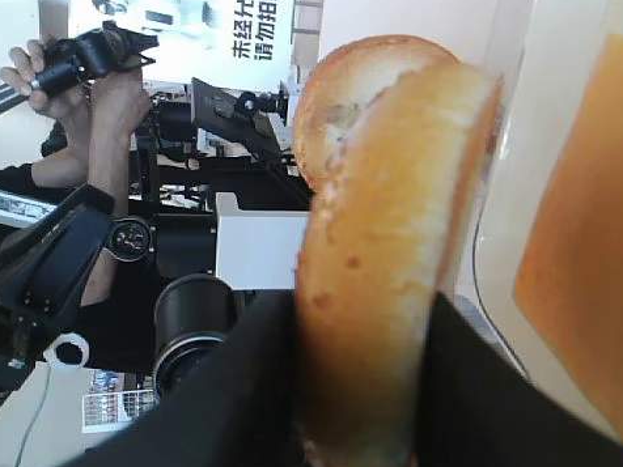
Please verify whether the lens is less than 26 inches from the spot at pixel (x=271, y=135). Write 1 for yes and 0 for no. 0
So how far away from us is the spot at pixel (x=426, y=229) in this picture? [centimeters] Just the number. 9.7
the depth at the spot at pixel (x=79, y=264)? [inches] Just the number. 16.2
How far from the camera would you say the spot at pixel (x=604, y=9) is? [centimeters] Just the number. 23.0
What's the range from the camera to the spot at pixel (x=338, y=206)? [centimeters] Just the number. 10.2
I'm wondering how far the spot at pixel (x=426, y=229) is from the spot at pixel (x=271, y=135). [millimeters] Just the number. 1239
